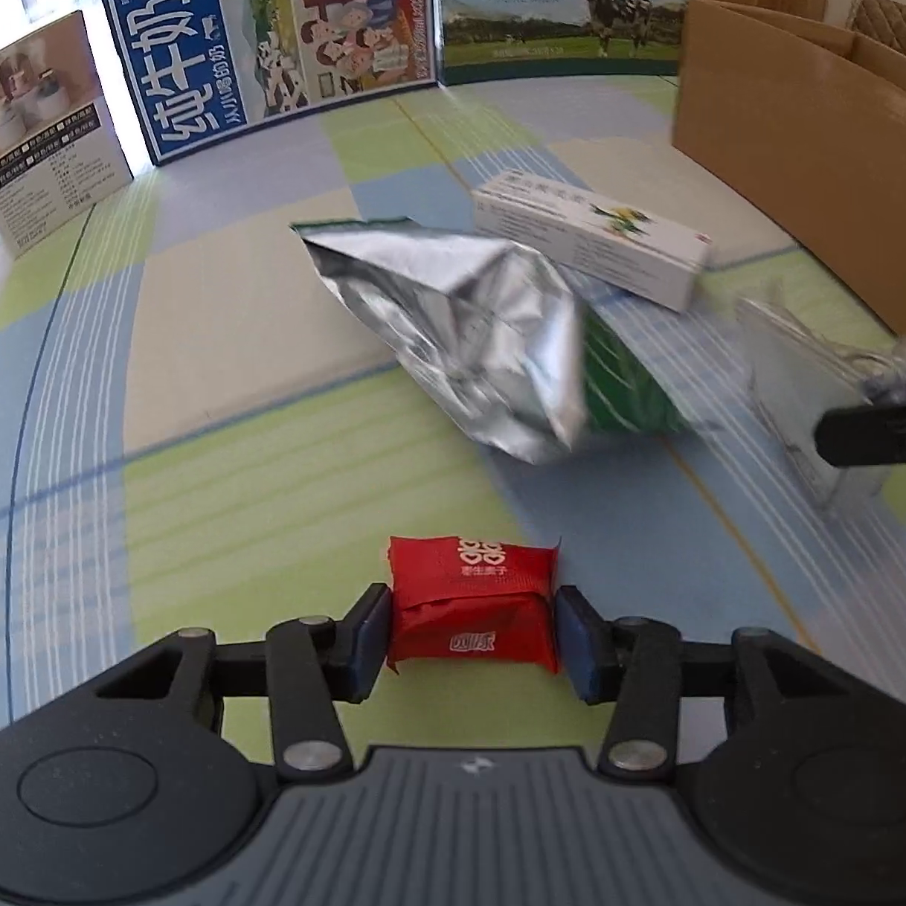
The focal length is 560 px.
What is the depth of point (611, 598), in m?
0.17
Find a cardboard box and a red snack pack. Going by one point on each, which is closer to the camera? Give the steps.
Cardboard box: at (649, 255), depth ≈ 23.9 cm
Red snack pack: at (463, 598), depth ≈ 14.3 cm
Compare the depths: 14.3 < 23.9
Closer: red snack pack
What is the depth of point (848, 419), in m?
0.14
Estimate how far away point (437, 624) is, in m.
0.14
